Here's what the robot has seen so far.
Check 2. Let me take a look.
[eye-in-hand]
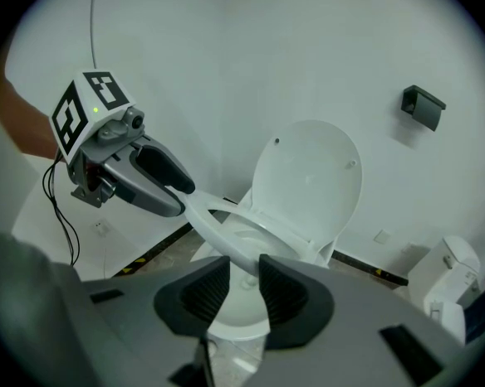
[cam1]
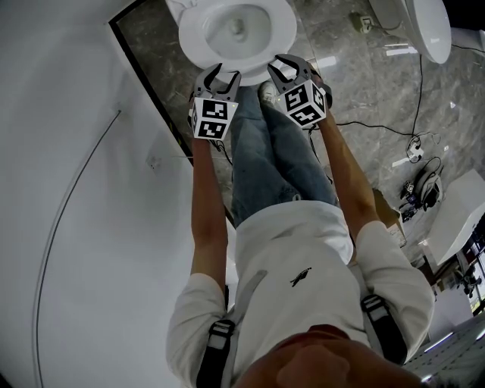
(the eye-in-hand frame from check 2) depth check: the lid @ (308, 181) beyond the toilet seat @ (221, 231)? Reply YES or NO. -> YES.
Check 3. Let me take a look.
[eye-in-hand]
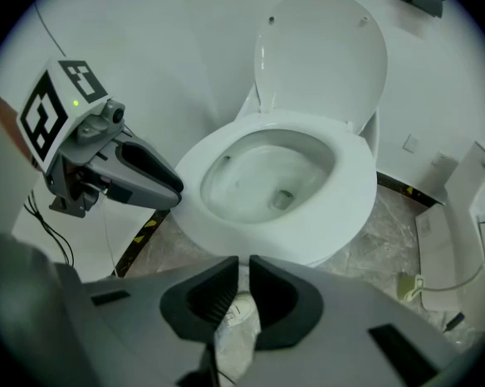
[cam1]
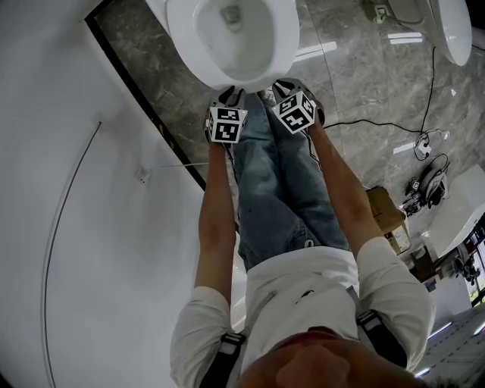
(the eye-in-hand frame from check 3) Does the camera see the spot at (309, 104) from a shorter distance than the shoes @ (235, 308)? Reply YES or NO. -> YES.
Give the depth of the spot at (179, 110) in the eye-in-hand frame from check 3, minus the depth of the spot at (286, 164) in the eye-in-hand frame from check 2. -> 19.5 centimetres.
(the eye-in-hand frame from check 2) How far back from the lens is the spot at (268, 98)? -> 59.3 centimetres.
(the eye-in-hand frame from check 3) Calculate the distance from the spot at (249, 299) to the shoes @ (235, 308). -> 5.9 centimetres.
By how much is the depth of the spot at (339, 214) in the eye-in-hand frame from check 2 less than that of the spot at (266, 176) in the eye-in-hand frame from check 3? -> 11.5 centimetres.
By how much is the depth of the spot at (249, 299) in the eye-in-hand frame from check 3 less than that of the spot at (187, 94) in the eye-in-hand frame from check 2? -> 17.4 centimetres.
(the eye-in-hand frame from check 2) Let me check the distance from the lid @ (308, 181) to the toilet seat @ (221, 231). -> 35.9 centimetres.
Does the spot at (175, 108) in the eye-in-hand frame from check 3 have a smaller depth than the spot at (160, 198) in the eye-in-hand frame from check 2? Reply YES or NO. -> NO.
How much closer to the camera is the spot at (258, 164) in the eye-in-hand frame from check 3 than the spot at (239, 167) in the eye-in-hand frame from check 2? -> 54.1 centimetres.
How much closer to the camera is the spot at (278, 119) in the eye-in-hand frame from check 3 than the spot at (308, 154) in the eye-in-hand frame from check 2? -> 5.1 centimetres.
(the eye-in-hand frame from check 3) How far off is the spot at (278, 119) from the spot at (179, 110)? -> 63.4 centimetres.
